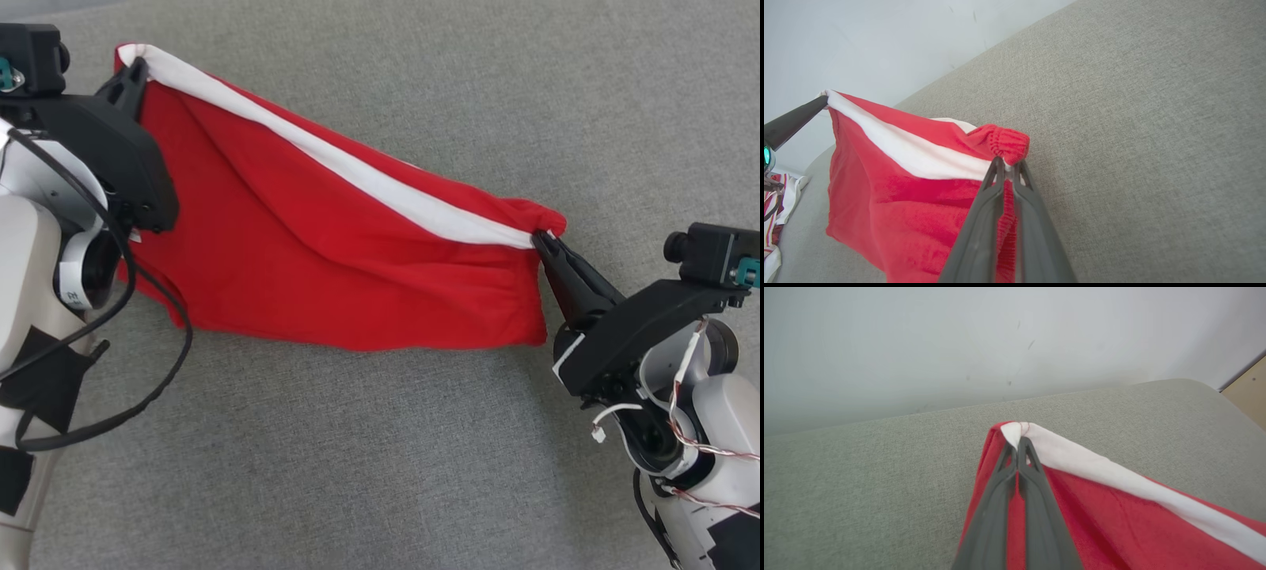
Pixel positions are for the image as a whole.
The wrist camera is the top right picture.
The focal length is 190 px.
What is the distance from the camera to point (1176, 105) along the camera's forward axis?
12.3 cm

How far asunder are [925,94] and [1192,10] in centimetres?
34.2

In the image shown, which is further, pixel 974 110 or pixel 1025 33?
pixel 1025 33

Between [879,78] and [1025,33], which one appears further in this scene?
[879,78]

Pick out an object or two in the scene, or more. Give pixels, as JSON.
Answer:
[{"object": "bunched red ribbed hem", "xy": [1009, 160]}, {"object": "striped cloth", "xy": [776, 220]}]

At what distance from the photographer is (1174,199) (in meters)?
0.103

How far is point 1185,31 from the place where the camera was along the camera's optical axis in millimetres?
147

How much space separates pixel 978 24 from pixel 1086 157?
0.404 m

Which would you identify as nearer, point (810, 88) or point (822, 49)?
point (822, 49)

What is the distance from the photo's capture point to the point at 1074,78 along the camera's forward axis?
0.565 ft

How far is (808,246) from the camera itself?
0.254 meters

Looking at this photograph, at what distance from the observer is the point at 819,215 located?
27.6 cm

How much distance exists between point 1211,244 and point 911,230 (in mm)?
172

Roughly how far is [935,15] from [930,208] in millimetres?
413

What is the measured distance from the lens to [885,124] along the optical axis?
0.166 m

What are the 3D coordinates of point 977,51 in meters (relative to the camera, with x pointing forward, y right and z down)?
(0.465, -0.090, -0.215)

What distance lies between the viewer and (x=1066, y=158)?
139mm

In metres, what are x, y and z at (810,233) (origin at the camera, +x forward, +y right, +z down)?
(0.267, -0.302, 0.138)
